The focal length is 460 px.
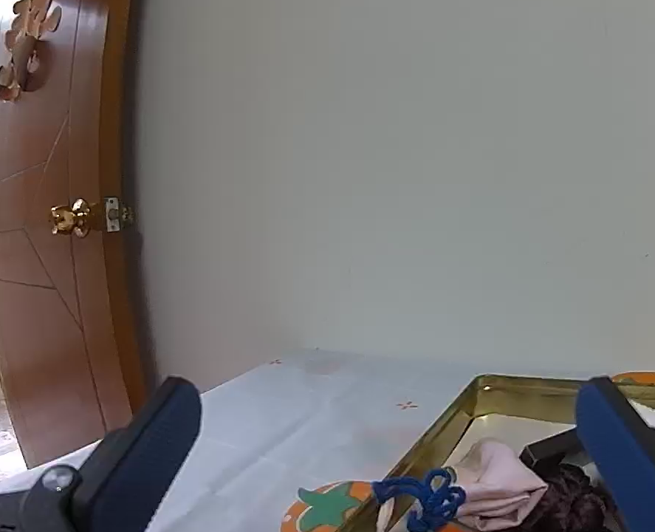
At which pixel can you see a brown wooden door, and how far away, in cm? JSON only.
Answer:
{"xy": [60, 161], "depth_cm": 72.9}

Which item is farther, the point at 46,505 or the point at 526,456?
the point at 526,456

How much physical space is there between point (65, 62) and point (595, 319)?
0.97m

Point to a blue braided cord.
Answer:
(425,495)

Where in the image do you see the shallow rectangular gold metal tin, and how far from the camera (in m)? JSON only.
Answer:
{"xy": [477, 389], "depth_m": 0.348}

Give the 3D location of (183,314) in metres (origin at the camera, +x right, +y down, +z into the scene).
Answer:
(-0.268, 0.089, 0.805)

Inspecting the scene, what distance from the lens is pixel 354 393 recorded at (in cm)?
46.9

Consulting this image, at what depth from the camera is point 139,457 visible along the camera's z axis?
76 mm

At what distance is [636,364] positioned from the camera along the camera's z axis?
16.31 inches

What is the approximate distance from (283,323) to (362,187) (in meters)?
0.24

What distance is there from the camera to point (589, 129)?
0.41 m

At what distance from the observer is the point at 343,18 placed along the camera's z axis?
0.55m

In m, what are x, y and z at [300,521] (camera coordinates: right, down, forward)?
(-0.023, 0.167, 0.264)

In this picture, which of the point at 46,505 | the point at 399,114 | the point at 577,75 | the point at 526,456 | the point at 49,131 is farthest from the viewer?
the point at 49,131

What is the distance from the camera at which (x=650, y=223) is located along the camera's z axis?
1.273ft

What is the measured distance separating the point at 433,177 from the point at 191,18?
1.782ft

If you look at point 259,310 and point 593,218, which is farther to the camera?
point 259,310

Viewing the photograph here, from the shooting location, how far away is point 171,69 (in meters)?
0.74

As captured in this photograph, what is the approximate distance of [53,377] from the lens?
0.87 metres

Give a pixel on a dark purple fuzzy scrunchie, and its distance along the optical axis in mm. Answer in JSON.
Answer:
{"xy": [568, 504], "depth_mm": 198}

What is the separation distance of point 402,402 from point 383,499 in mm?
239
